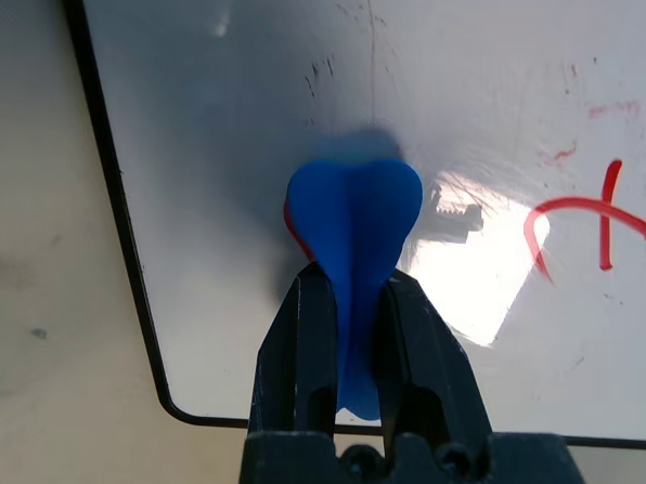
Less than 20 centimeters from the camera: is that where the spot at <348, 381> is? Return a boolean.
True

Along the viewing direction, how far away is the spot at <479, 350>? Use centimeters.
13.8

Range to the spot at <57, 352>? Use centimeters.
12.5

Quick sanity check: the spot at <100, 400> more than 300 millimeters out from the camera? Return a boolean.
False

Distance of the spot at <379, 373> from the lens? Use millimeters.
103

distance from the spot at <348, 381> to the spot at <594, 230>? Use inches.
3.1

